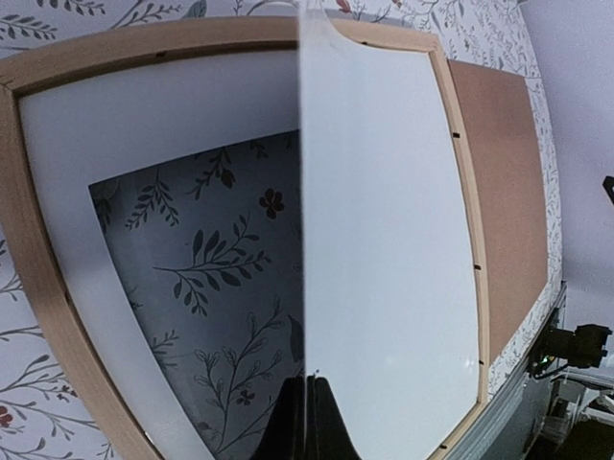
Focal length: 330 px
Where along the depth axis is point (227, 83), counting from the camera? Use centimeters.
16.0cm.
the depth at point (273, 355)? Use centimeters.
19.6cm.
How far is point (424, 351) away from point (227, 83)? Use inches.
10.0in.
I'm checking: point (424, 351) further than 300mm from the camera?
No.
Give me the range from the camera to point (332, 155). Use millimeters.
189mm.
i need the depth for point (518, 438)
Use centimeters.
56.2cm.
